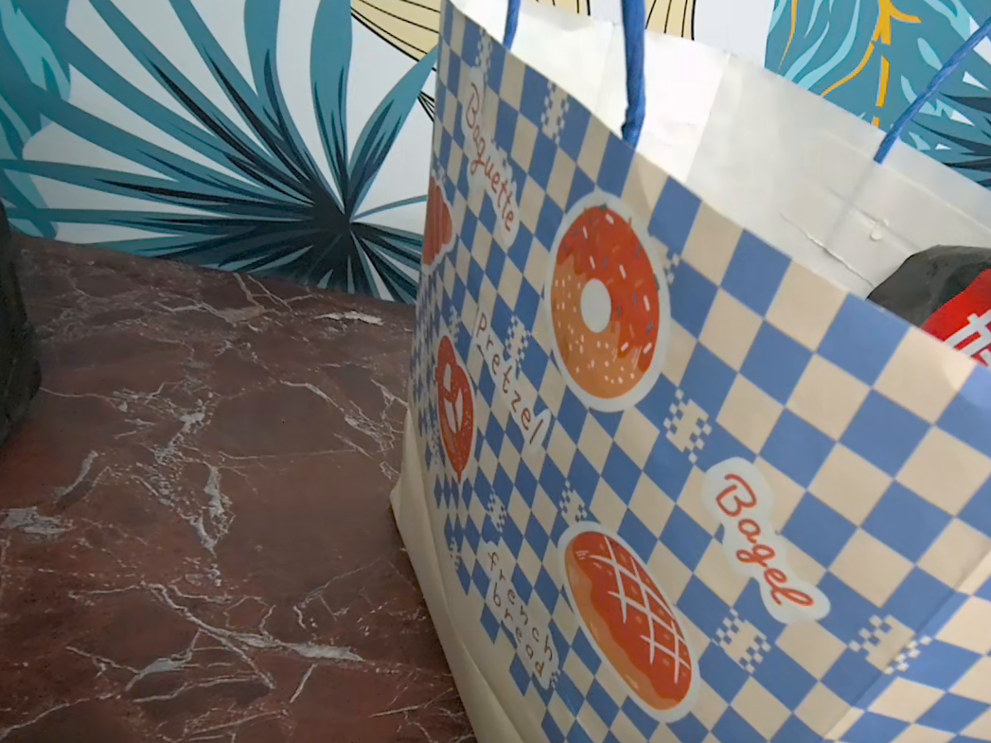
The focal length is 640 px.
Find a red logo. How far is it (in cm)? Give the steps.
Pixel: (452, 380)
Edges: (451, 339), (460, 476)
Size in the image = √((460 - 451)² + (476 - 339)²) = 137 px
True size ≈ 5.1 cm
Distance from the camera = focal length × true size / size in the image = 640 × 5.1 / 137 = 23.8 cm
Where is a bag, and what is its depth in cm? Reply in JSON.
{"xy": [805, 580], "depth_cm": 13.6}
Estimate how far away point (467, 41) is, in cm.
20.3
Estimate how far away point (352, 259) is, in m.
0.608
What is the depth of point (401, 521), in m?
0.393
